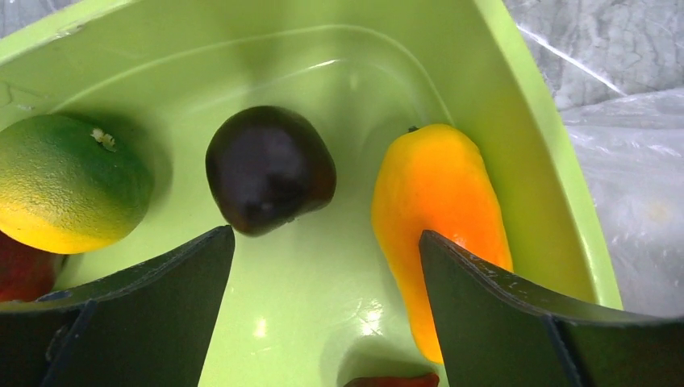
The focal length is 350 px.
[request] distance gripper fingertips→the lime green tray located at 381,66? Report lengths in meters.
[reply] 0.10 m.
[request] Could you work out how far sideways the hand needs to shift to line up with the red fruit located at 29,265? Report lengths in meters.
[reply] Left: 0.17 m.
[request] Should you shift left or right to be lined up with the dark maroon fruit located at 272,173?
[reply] Left.
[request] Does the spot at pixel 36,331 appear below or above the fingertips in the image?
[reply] Below.
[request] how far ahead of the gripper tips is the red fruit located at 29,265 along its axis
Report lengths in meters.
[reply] 0.01 m.
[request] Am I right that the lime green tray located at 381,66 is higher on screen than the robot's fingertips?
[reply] Yes.
